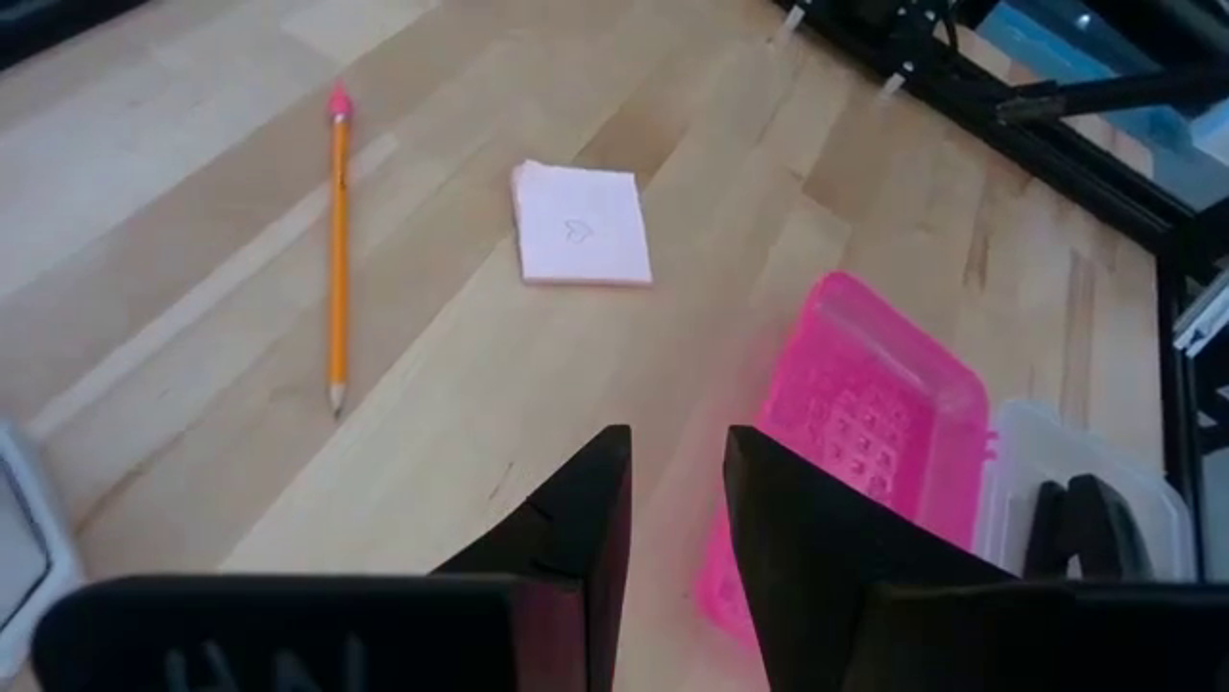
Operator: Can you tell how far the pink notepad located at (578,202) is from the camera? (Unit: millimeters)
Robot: It's roughly 370 mm from the lens.
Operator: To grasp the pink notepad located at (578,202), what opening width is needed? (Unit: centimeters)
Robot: The pink notepad located at (578,202): about 7.6 cm.
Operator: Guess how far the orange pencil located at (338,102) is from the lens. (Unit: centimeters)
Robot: Looks like 35.4 cm.
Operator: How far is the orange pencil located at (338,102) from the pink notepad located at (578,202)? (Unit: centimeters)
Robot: It's about 14.8 cm.
